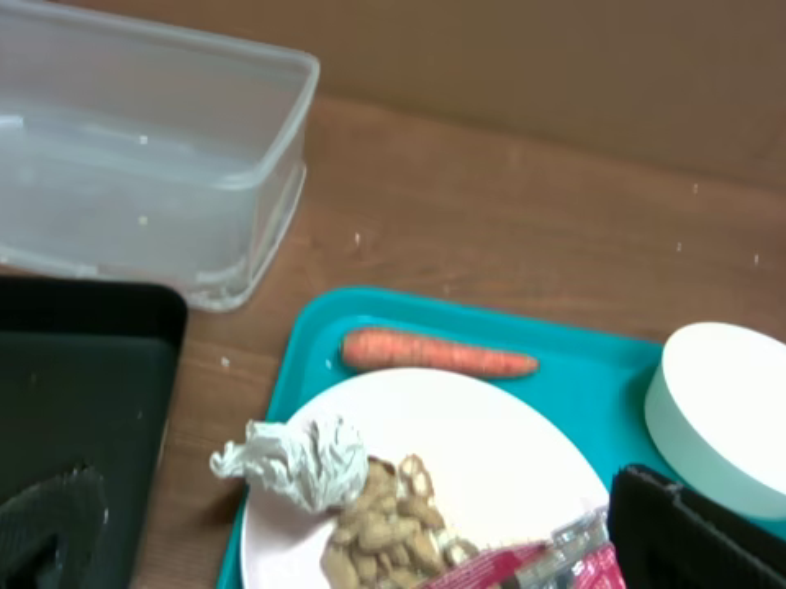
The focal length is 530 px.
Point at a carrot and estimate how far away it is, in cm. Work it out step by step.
Pixel: (380, 349)
Endpoints: (342, 346), (533, 359)
Apparent size = sqrt((533 - 342)**2 + (359 - 346)**2) = 191 px
Physical size ~ 12.4 cm
Distance = focal length * physical size / apparent size = 530 * 12.4 / 191 = 34.4 cm
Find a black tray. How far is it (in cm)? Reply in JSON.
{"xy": [5, 373], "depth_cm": 29.7}
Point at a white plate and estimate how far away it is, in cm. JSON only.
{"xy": [514, 480], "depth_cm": 28.6}
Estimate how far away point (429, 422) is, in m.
0.30
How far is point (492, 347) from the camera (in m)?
0.36
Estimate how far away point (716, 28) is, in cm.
48.9
